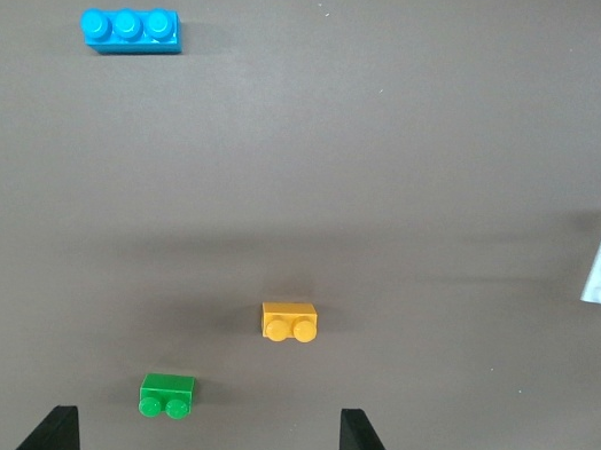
Operator: Point to the green brick, then give the depth in centimetres.
Robot: <169, 395>, 54 centimetres
